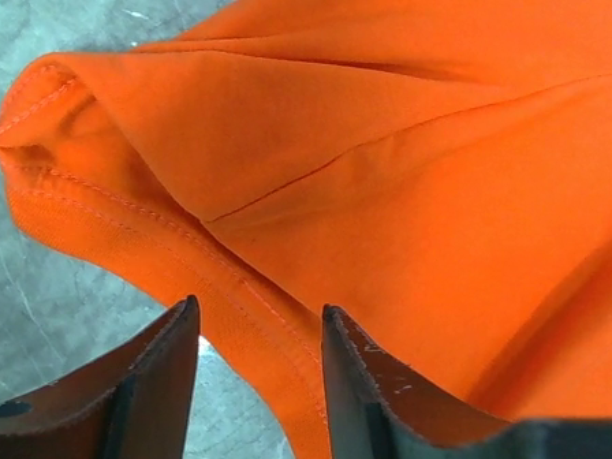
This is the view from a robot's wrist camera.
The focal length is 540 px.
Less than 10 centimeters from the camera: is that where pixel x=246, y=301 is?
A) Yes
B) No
B

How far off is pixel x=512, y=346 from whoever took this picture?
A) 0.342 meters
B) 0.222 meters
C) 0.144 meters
B

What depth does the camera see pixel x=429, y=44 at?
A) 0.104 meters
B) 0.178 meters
B

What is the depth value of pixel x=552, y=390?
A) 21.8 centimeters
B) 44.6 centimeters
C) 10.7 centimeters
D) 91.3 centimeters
A

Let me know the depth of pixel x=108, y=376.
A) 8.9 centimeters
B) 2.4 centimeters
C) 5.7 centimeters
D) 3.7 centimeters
A

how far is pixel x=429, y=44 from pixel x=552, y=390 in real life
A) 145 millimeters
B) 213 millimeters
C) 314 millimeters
A

